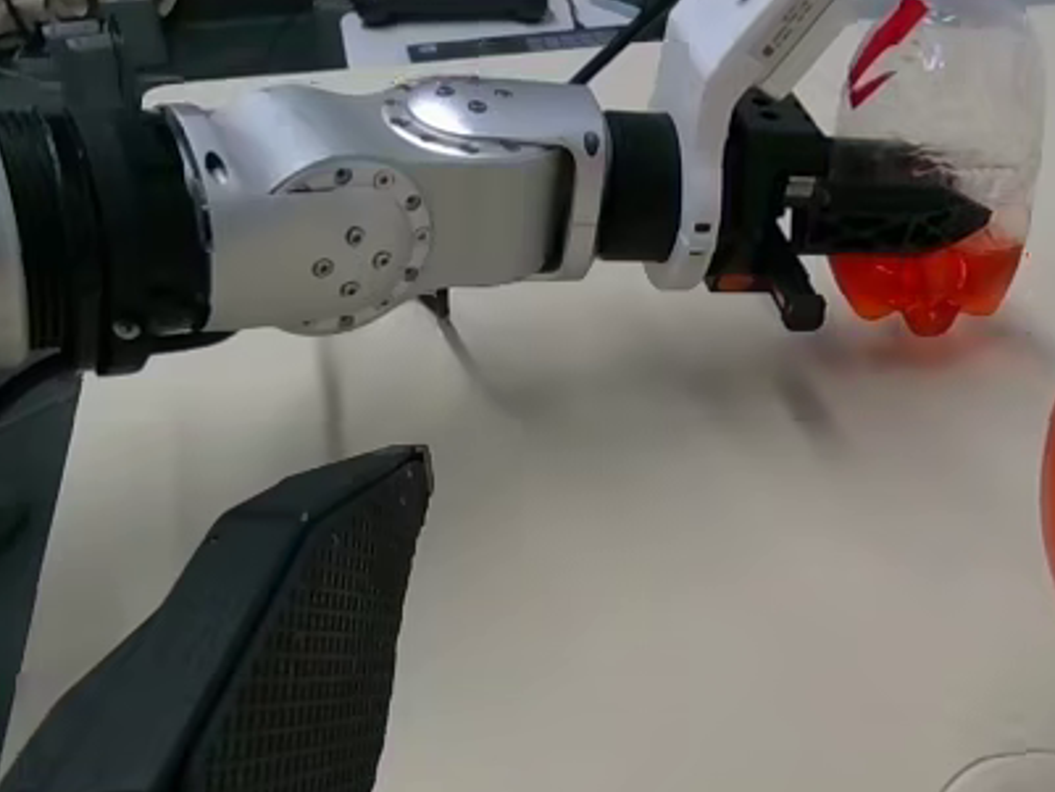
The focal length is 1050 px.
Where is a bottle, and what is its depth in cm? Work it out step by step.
Pixel: (948, 93)
Endpoints: (839, 101), (1044, 118)
Apparent size = sqrt((1044 - 839)^2 + (118 - 101)^2) = 206 px
Real size ≈ 7.5 cm
Depth = focal length * real size / apparent size = 1050 * 7.5 / 206 = 38.2 cm
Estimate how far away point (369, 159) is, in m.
0.281
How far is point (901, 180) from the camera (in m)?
0.362
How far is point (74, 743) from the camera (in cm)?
5.8
